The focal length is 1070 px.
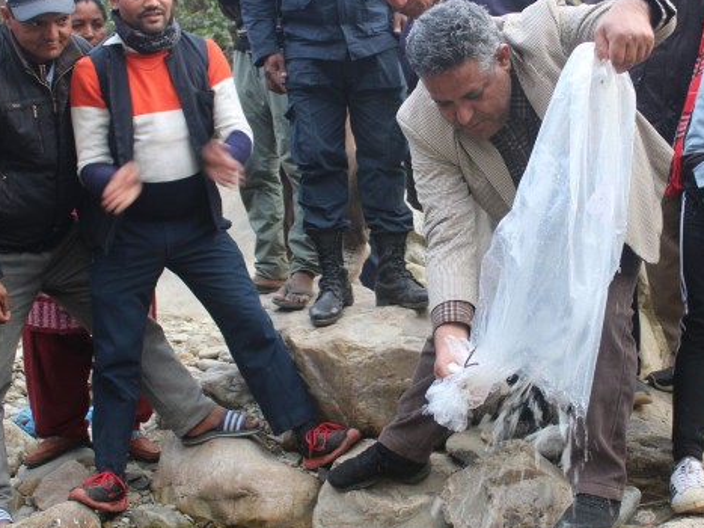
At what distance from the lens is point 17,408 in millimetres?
5744

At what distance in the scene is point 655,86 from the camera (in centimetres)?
427

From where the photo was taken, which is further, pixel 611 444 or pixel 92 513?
pixel 92 513

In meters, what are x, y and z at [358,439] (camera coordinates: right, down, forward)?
(0.03, 0.74, 4.52)

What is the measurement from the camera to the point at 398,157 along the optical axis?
15.3 feet

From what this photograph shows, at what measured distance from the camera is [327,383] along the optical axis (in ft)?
15.2

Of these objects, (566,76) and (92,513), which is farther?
(92,513)

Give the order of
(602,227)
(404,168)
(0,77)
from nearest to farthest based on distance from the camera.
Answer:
(602,227)
(0,77)
(404,168)

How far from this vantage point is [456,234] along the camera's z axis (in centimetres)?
363

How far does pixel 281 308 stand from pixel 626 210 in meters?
2.16

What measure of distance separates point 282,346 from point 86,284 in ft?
2.73

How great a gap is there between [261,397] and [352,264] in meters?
1.62

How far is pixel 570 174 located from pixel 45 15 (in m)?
2.03

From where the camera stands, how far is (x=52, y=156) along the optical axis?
4134 millimetres

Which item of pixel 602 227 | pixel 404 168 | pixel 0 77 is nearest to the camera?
pixel 602 227

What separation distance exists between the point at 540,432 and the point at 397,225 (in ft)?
3.71

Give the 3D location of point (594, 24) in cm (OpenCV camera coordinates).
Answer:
(77, -76, 333)

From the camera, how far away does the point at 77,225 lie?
4375 mm

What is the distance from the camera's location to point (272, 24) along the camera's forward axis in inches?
188

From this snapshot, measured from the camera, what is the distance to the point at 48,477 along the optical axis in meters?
4.56

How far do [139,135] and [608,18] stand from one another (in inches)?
73.6

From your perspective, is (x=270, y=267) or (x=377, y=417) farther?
(x=270, y=267)

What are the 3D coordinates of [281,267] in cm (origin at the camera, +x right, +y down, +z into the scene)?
(-37, 2, 562)
